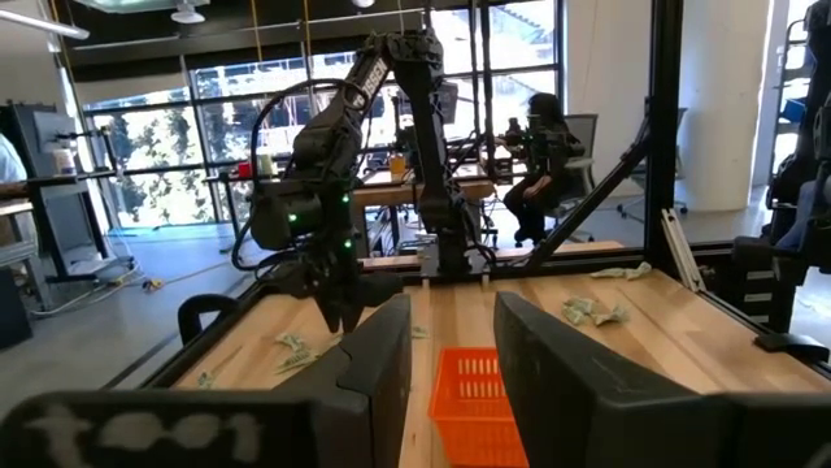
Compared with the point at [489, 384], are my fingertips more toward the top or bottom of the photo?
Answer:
The fingertips are closer to the top edge than the point at [489, 384].
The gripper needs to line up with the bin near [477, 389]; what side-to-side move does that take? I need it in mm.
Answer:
49 millimeters to the right, roughly.
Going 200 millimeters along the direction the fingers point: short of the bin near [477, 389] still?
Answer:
yes
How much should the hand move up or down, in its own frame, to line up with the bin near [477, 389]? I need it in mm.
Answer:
I'd say 237 millimeters down.
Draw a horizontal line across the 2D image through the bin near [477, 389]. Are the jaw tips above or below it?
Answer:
In the 2D image, the jaw tips are above the bin near [477, 389].
